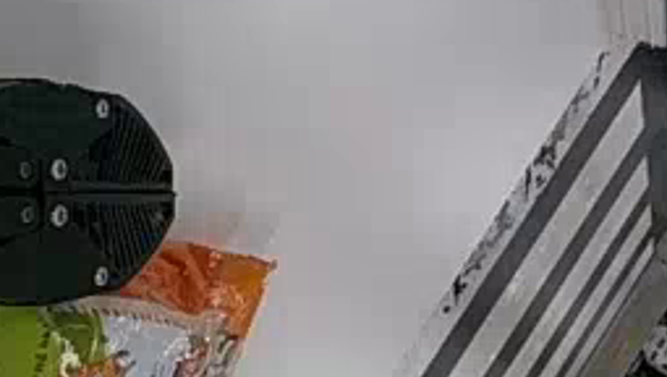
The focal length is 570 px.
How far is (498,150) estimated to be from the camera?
43.5cm

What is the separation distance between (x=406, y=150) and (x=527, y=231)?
2.604 m

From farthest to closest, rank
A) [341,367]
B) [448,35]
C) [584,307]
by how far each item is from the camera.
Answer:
[584,307] → [341,367] → [448,35]

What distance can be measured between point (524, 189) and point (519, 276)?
68.3 cm

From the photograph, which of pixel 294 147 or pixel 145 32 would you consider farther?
pixel 294 147

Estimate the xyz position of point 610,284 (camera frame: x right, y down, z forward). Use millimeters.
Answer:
(2381, 820, 4798)

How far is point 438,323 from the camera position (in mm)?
2498

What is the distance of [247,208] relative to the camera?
0.916 ft

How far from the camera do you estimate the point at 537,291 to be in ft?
10.999

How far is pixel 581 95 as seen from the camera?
2.496 meters

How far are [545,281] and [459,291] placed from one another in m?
1.131

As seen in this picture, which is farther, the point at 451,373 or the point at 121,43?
the point at 451,373

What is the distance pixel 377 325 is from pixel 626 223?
4.341 metres

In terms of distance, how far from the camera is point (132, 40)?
0.205 meters

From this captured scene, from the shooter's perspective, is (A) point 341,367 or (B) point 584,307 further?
(B) point 584,307

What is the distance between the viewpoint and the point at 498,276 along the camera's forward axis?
9.044ft

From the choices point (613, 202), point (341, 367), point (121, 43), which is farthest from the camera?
point (613, 202)

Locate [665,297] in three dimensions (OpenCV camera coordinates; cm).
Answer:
(393.0, 128.5, 657.7)

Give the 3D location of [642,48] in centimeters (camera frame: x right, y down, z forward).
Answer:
(154.4, -70.2, 278.5)

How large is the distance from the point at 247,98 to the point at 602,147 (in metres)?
3.166

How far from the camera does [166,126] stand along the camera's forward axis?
231 millimetres

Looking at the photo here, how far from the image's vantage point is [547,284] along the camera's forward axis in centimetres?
342.7
